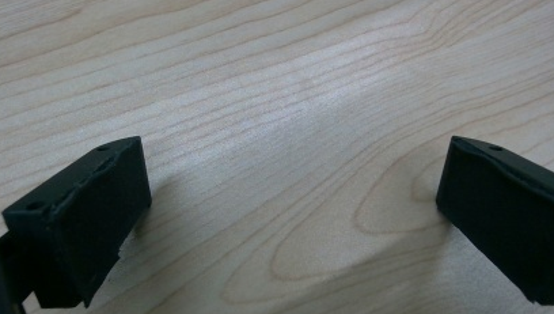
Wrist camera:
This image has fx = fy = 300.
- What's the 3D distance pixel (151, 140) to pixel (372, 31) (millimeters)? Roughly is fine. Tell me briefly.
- Going straight from pixel (151, 140) to pixel (372, 31) covers 110 millimeters.
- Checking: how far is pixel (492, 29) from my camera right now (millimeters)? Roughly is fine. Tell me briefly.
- In this image, the depth of pixel (492, 29) is roughly 140 millimeters.
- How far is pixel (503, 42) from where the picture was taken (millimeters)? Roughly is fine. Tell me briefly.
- From the viewpoint of this photo, pixel (503, 42) is 137 millimeters away.
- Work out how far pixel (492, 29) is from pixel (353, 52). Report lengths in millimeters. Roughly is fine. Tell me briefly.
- In the real scene, pixel (492, 29) and pixel (353, 52) are separated by 69 millimeters, point to point.
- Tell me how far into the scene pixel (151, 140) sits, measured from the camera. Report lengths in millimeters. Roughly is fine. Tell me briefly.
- Relative to the camera, pixel (151, 140) sits at a depth of 116 millimeters.
